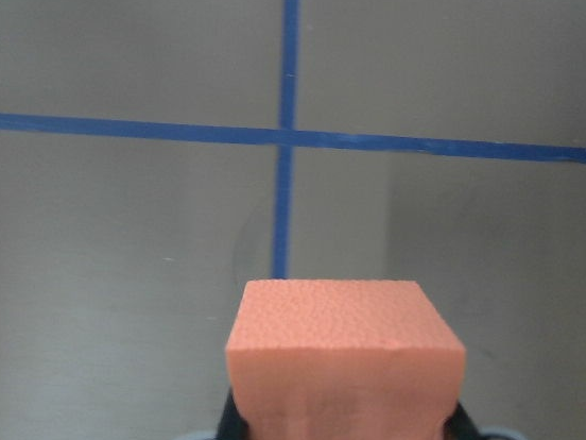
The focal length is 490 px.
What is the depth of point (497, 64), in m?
0.308
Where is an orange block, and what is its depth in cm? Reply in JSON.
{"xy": [346, 367], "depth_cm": 12.3}
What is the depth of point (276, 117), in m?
0.311
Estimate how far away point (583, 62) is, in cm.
30.7
